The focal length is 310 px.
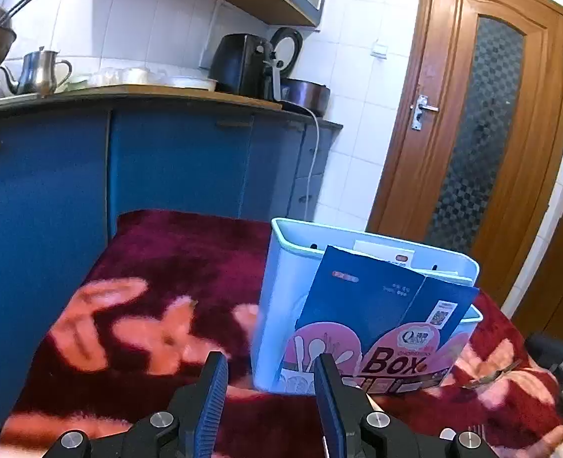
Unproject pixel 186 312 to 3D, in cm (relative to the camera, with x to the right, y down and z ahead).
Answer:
(-8.7, 7.4, 26.3)

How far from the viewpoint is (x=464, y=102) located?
1185 millimetres

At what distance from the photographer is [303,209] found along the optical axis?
58.80 inches

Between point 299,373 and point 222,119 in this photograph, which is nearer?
point 299,373

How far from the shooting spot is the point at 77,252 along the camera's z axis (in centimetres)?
46.6

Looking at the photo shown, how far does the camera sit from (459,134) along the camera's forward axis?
124.0 centimetres

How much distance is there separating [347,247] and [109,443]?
8.27 inches

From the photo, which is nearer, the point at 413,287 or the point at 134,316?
the point at 413,287

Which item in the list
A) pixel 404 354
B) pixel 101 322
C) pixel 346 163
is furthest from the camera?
pixel 346 163

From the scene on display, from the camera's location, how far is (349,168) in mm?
1548

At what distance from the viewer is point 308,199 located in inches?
59.42

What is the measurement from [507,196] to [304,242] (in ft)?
4.810

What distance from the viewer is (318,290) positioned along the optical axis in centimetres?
17.4

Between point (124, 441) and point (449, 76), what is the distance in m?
1.612

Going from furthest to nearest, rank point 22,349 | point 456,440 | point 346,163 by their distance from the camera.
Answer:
point 346,163 > point 22,349 > point 456,440

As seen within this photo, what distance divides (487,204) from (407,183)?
0.428 metres

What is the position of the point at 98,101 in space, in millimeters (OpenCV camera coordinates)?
(-290, -222, 408)

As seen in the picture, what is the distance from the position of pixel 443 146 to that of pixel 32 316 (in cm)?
159.1

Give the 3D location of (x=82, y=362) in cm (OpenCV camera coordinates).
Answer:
(-15.9, 9.9, 18.8)

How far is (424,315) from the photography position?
182 mm

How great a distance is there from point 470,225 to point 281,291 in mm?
1479

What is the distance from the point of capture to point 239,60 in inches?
40.47

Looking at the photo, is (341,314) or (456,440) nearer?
(456,440)
